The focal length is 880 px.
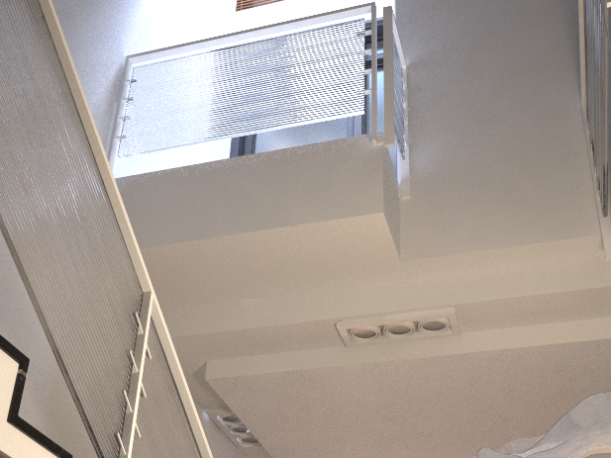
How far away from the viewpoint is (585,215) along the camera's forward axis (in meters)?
4.49

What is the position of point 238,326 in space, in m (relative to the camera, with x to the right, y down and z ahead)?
(-0.38, 0.55, 4.92)

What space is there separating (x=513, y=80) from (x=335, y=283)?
5.11 ft

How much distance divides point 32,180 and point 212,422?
377 cm

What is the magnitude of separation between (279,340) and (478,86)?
1.86 m

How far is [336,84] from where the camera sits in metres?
4.84

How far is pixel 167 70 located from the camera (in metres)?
5.32

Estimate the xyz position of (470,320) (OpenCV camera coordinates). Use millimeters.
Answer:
(896, 499, 4742)

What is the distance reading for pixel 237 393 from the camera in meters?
5.30

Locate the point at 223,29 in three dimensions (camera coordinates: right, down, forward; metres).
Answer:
(-0.68, -1.63, 7.48)

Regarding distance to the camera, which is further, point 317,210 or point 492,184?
point 492,184

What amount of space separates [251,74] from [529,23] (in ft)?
5.53

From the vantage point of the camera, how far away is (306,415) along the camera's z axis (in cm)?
553

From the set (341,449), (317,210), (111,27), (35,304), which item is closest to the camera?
(35,304)

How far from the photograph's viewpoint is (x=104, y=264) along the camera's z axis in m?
2.80

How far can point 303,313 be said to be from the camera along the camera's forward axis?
4.85 metres

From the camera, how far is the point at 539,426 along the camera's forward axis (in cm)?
554

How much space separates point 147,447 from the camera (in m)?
2.87

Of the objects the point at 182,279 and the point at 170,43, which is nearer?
the point at 182,279

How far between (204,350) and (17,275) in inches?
56.9

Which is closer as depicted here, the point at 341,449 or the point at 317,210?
the point at 317,210

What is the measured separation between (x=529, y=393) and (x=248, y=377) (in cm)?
167

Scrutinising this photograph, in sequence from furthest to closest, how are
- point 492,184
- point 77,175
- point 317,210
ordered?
point 492,184
point 317,210
point 77,175
